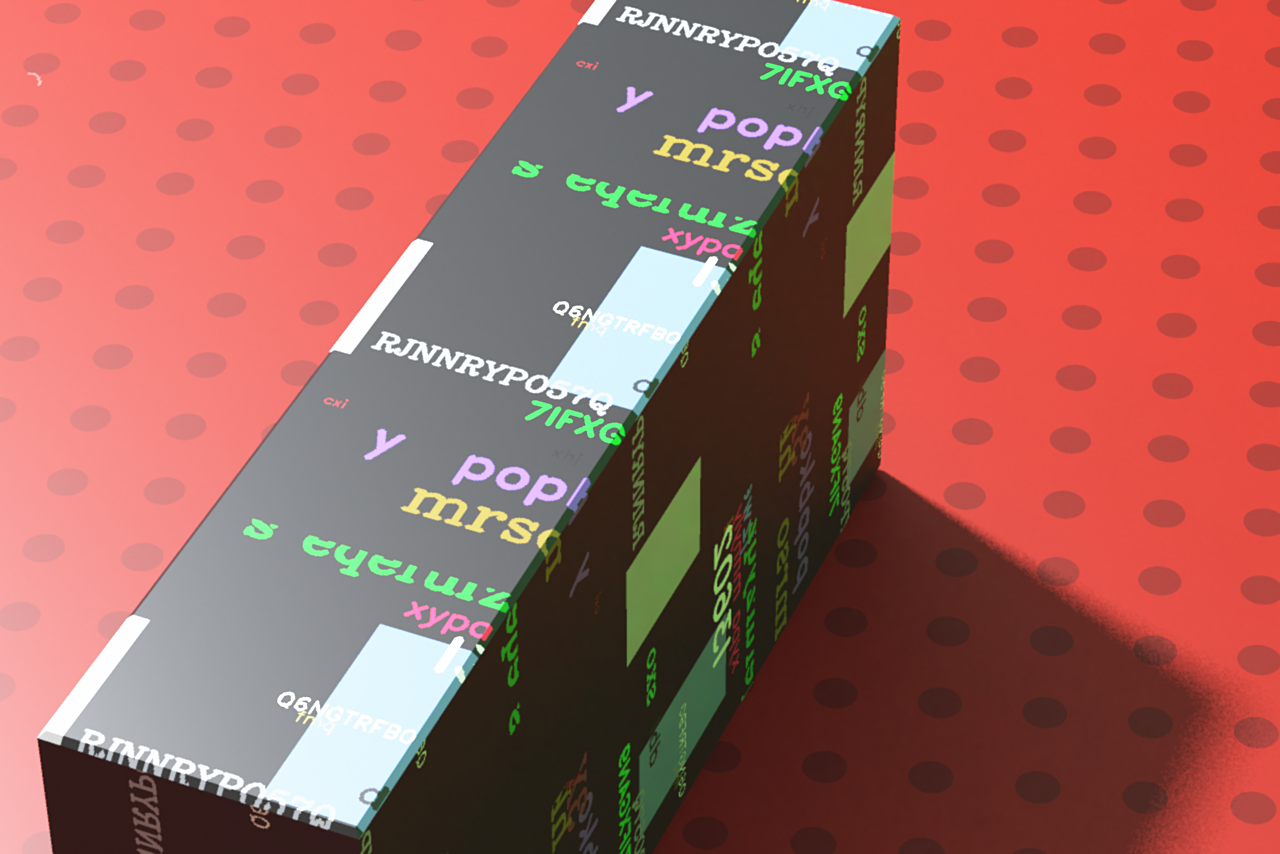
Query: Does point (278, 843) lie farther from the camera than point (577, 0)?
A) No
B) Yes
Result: A)
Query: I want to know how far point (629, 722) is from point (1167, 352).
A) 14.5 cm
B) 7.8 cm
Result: A)
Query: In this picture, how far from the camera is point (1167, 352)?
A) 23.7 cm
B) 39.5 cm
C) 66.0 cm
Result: C)
